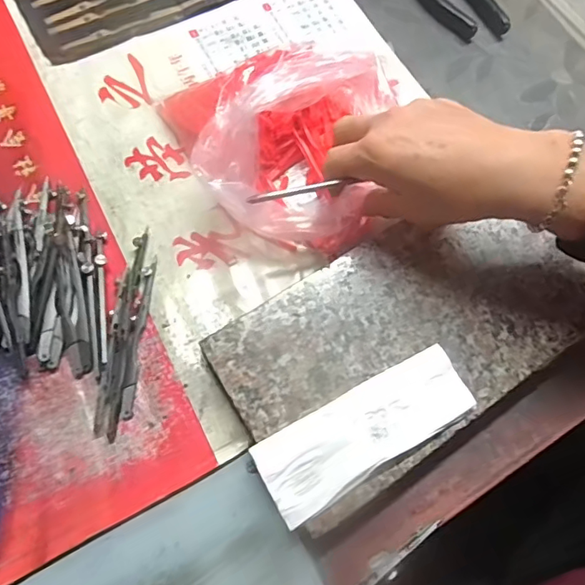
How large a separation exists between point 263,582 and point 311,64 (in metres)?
0.330

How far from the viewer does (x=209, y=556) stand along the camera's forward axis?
28.9 cm

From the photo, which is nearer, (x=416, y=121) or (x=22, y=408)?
(x=416, y=121)

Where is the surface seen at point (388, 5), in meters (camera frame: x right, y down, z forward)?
(0.088, -0.264, 0.447)

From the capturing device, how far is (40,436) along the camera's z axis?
1.050 ft

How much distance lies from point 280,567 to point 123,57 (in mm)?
401

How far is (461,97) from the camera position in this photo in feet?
1.358

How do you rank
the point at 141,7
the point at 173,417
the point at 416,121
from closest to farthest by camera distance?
the point at 416,121 → the point at 173,417 → the point at 141,7

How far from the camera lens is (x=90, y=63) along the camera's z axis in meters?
0.422

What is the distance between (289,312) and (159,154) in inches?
6.74

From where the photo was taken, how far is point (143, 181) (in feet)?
1.260

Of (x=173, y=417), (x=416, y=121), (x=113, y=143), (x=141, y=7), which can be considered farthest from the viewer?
(x=141, y=7)

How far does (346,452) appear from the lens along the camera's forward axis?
0.951ft

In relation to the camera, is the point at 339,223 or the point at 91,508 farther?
the point at 339,223

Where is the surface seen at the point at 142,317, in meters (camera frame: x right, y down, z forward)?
(-0.099, 0.016, 0.343)

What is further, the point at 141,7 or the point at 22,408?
the point at 141,7

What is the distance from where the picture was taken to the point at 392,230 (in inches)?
13.82

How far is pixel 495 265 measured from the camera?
0.328 metres

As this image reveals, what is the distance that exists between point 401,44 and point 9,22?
33.4 cm

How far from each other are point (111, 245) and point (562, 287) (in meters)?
0.315

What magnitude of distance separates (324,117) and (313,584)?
12.42 inches

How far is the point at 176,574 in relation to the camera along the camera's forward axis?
0.286m

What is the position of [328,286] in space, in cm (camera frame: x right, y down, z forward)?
(2.4, -0.4, 32.7)
